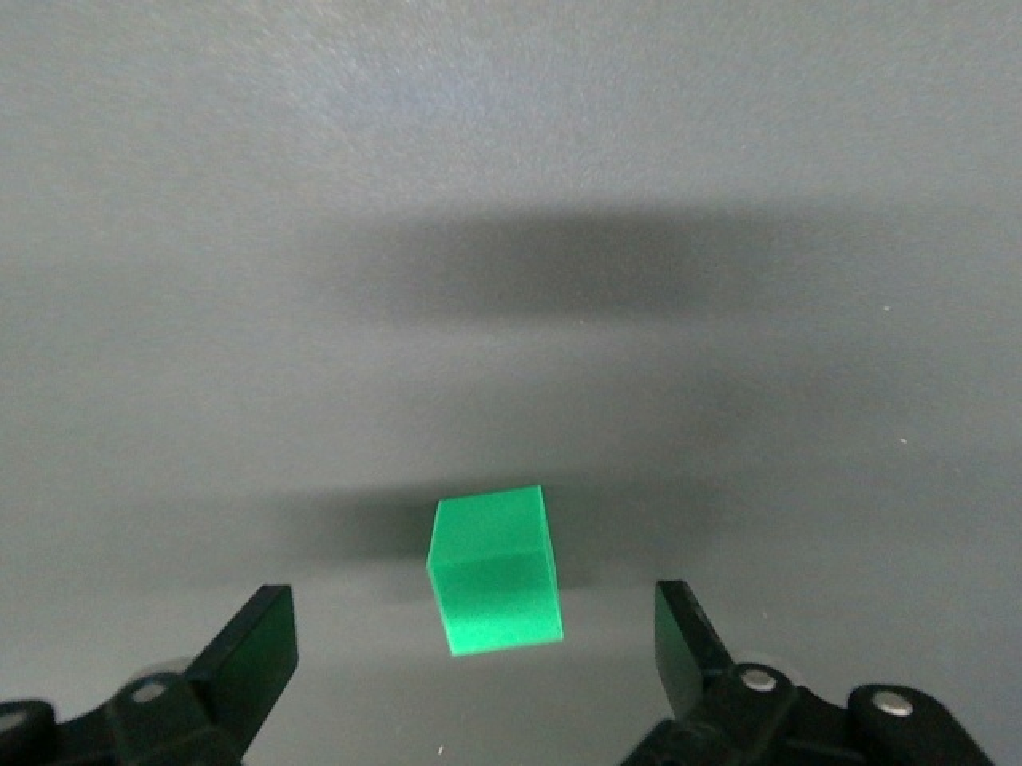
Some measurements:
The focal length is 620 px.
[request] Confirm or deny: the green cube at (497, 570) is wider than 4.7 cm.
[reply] no
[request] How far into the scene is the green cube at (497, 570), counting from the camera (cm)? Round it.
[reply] approximately 18 cm
